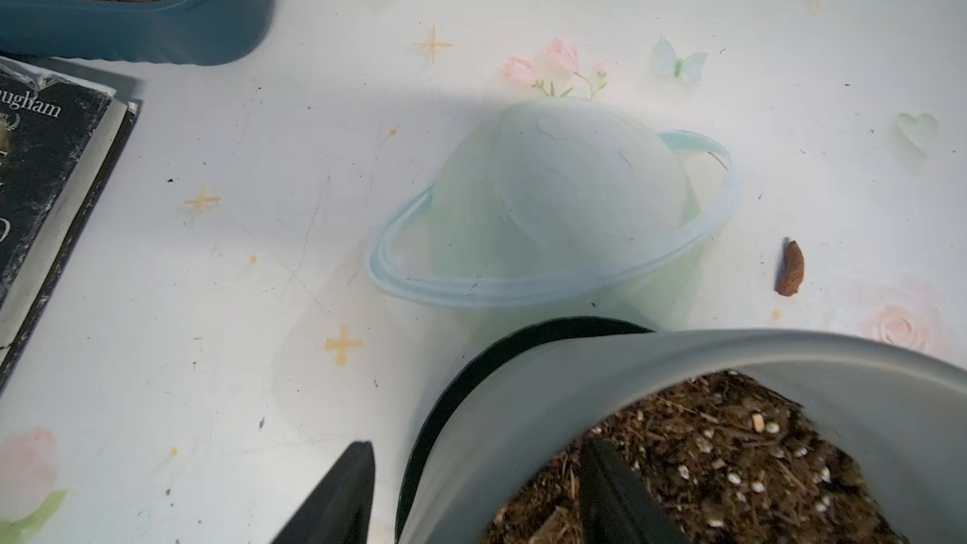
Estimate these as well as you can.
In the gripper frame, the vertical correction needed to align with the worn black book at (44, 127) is 0.040 m up.
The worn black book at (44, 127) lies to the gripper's left.
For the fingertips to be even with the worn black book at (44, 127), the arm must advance 0.178 m.
